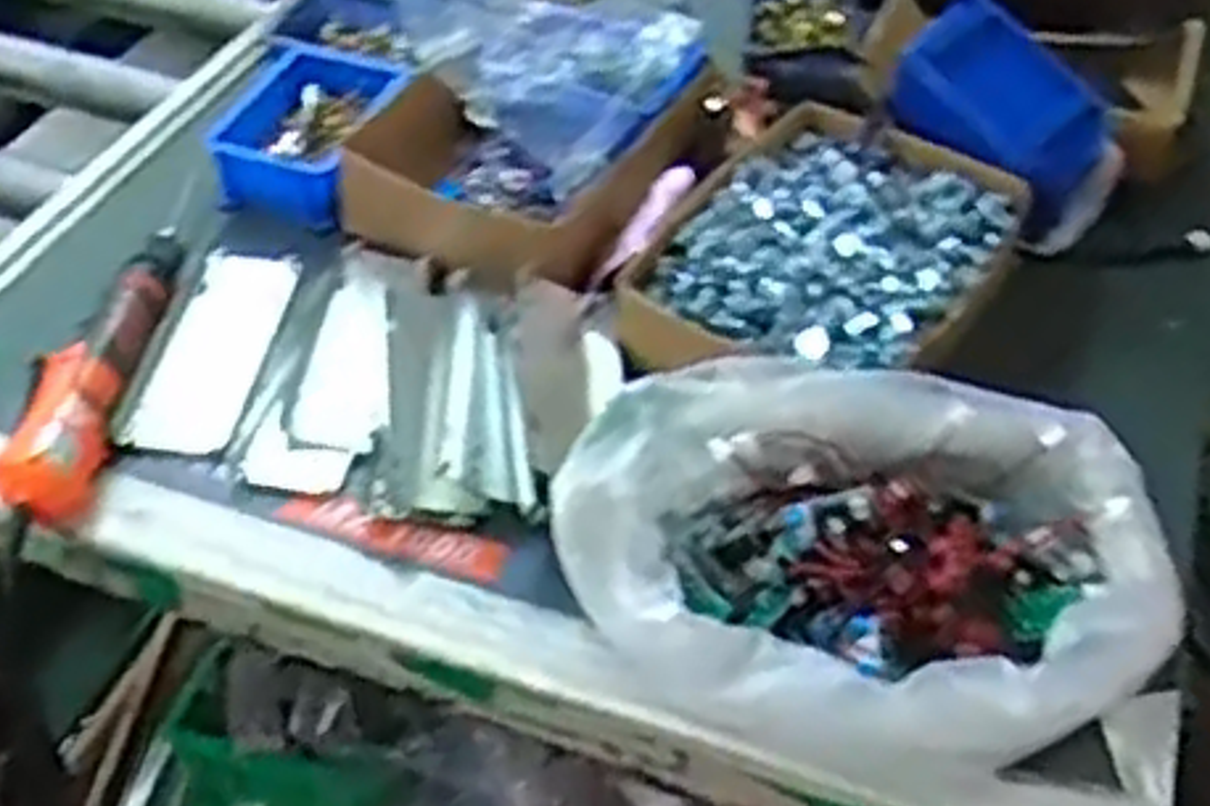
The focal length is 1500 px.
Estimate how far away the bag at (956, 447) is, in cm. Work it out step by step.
Opposite edges: (551, 526), (1182, 595)
True size ≈ 33.5 cm
Apparent size = √((1182 − 551)² + (595 − 526)²) = 635 px
Distance = focal length × true size / apparent size = 1500 × 33.5 / 635 = 79.1 cm
